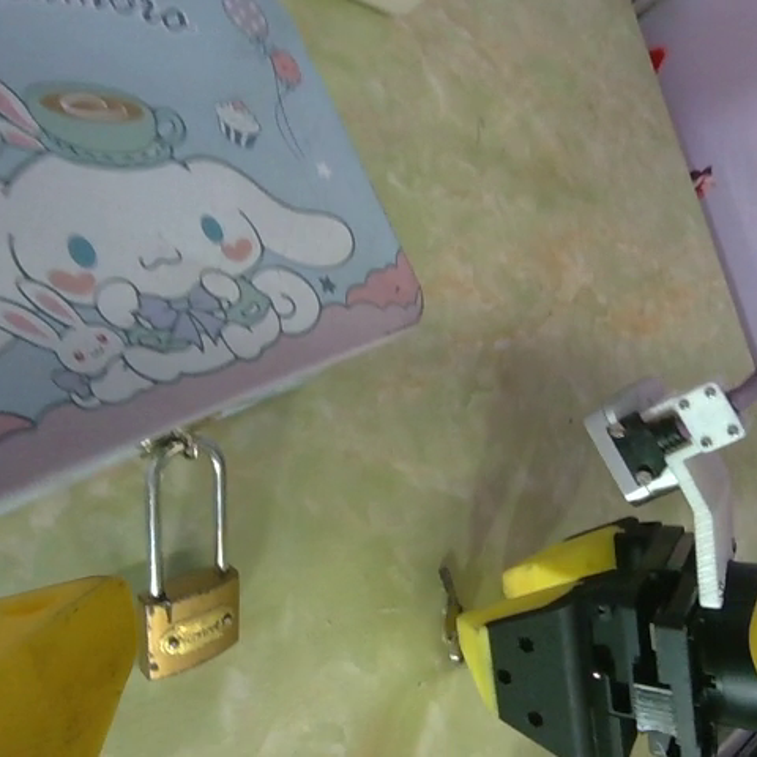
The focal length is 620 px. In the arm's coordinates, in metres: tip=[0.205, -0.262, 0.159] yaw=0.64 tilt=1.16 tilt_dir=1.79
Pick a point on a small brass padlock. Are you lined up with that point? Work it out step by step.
Small brass padlock: at (188, 612)
Spot straight below the gripper: (152, 625)
Offset right in the picture ≈ 0.009 m
Offset up in the picture ≈ 0.004 m
Picture right, in the arm's axes = (cos(yaw), sin(yaw)) = (cos(0.64), sin(0.64)) = (0.802, 0.597)
Picture up, in the arm's axes = (-sin(yaw), cos(yaw)) = (-0.597, 0.802)
Move = offset right × picture right + offset up × picture up = 0.009 × (0.802, 0.597) + 0.004 × (-0.597, 0.802) = (0.005, 0.009) m
Target = tip + move = (0.205, -0.262) + (0.005, 0.009) = (0.210, -0.253) m
Distance to move = √(0.005² + 0.009²) = 0.010 m
Lined up (within 0.02 m)? 0.010 < 0.02, so yes
